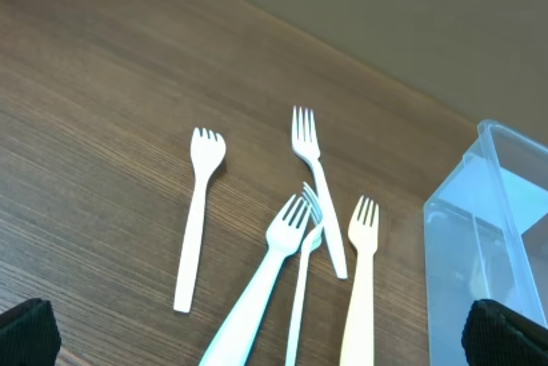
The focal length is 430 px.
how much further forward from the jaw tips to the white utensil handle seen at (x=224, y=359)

0.092 m

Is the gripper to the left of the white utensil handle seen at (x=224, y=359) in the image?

no

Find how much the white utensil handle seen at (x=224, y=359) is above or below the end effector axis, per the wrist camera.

down 0.123 m

